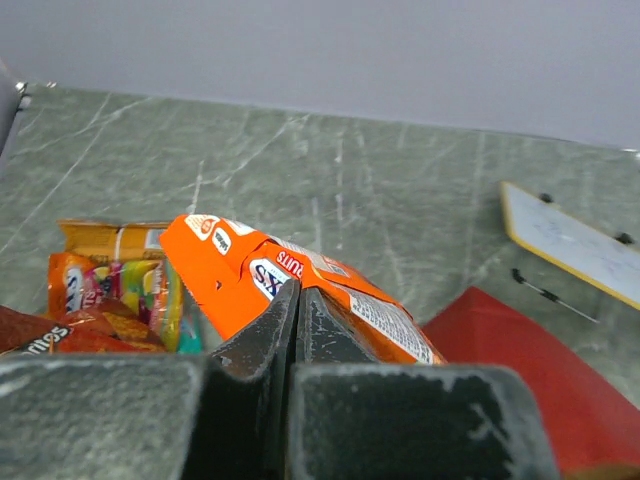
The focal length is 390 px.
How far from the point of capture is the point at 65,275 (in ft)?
1.54

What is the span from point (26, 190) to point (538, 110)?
831mm

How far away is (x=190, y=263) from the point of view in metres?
0.20

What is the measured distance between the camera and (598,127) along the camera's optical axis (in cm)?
71.6

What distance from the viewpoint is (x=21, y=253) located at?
52.7cm

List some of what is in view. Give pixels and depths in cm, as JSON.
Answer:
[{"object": "crinkly orange packet", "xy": [241, 264], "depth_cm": 18.5}]

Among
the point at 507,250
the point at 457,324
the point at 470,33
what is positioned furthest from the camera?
the point at 507,250

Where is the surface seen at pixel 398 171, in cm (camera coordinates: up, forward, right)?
(12.1, 66.5, 13.5)

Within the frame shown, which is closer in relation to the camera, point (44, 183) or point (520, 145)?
point (44, 183)

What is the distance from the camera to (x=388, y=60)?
0.59 m

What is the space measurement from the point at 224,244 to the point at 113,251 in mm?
374

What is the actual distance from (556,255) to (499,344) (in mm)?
172

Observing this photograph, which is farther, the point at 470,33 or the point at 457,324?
the point at 470,33

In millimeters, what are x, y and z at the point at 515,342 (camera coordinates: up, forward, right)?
(-102, 396, 201)

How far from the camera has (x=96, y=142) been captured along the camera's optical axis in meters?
0.60

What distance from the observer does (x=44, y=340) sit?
1.045ft

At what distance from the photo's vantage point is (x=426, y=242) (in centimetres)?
62.3

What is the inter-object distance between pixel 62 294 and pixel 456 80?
63.8 cm
